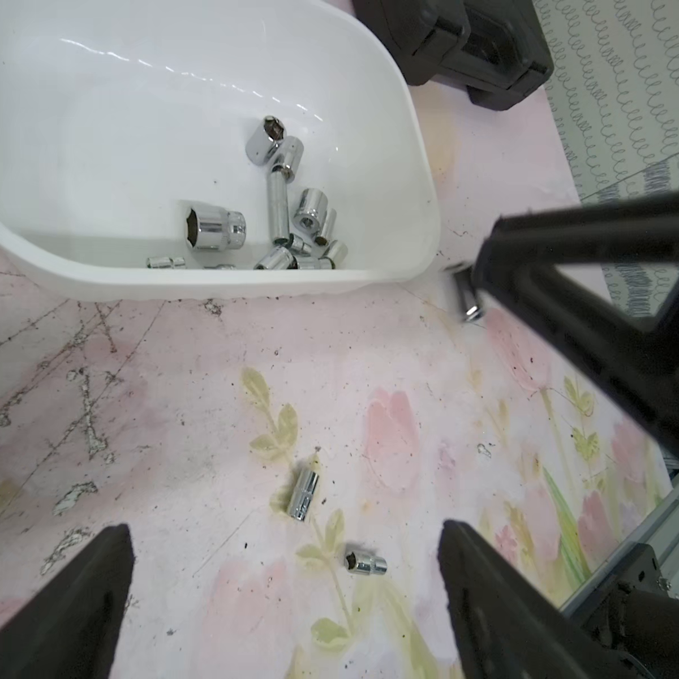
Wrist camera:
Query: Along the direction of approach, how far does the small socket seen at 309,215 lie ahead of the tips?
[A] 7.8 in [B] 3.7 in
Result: [A] 7.8 in
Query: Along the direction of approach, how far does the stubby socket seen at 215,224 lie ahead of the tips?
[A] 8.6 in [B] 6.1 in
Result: [B] 6.1 in
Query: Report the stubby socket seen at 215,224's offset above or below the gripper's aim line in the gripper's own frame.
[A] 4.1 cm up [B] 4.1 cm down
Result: [A] 4.1 cm up
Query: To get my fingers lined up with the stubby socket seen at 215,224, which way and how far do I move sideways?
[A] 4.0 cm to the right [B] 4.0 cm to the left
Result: [B] 4.0 cm to the left
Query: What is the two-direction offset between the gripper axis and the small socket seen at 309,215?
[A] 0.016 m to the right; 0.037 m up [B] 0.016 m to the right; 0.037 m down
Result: [A] 0.016 m to the right; 0.037 m up
